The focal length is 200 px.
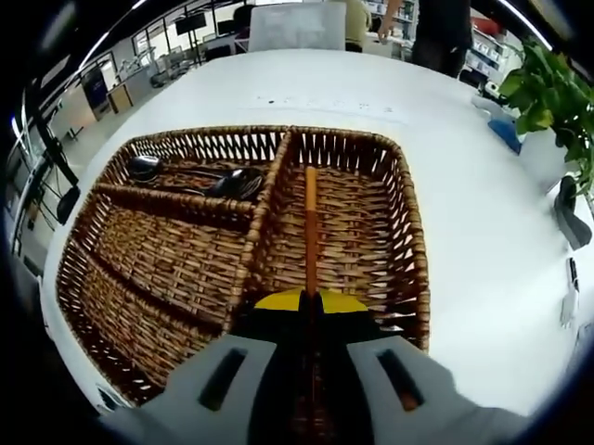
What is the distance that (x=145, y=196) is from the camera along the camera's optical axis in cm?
13.7

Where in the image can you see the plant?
[557,93]

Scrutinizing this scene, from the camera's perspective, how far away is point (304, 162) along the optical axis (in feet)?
0.622

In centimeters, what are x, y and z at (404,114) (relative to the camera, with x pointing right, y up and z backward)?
(17.2, 16.4, -29.2)

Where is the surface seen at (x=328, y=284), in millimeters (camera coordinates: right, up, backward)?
(14, -55, -131)

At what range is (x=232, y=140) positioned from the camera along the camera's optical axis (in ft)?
0.592

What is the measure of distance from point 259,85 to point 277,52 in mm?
447

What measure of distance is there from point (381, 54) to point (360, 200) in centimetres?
269.3

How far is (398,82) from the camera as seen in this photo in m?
0.410

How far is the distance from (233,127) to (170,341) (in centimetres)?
19.9

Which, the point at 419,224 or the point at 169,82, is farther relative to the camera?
the point at 169,82

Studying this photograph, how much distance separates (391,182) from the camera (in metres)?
0.161

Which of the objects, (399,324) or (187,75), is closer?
(399,324)

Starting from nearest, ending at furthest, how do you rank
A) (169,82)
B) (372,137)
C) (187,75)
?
(372,137)
(187,75)
(169,82)

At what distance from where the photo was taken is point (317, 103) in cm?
30.2

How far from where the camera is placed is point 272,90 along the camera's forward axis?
0.347 meters

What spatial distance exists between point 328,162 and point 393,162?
0.207 feet

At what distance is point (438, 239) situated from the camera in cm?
15.6

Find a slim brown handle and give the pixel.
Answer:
(311,218)
